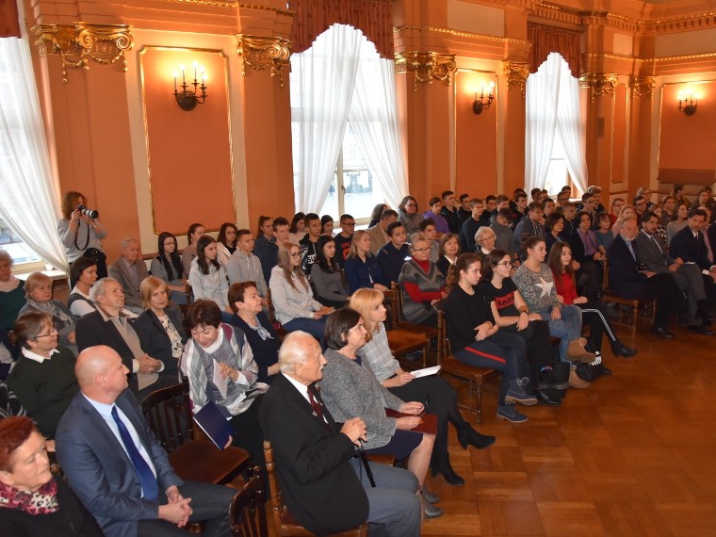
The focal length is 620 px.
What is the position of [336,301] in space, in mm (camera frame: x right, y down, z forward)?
(-206, 316, 6016)

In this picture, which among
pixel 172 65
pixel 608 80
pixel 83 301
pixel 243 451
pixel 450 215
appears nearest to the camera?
pixel 243 451

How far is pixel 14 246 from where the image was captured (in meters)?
6.09

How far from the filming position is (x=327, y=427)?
277cm

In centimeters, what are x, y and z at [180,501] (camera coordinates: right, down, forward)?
(-78, 102, 270)

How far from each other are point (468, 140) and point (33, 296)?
6981 mm

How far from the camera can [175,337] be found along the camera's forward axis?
14.3 feet

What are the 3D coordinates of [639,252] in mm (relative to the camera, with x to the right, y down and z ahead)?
(3144, -184, 6918)

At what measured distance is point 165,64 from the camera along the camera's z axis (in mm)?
6270

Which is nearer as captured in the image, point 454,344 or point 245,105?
point 454,344

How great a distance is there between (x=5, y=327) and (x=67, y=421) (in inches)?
120

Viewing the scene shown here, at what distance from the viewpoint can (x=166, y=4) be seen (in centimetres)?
613

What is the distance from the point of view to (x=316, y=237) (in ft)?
22.3

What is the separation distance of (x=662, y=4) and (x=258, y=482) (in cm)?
1354

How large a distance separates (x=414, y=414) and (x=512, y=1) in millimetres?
8384

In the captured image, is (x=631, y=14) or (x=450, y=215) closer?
(x=450, y=215)

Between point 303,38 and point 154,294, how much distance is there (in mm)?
4391

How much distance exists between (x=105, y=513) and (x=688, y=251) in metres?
6.92

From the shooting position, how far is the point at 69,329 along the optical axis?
450cm

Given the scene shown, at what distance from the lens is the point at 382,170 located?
29.1 ft

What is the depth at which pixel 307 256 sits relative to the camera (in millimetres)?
6719

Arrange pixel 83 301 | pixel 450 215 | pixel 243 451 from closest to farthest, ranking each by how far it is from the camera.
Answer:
pixel 243 451, pixel 83 301, pixel 450 215
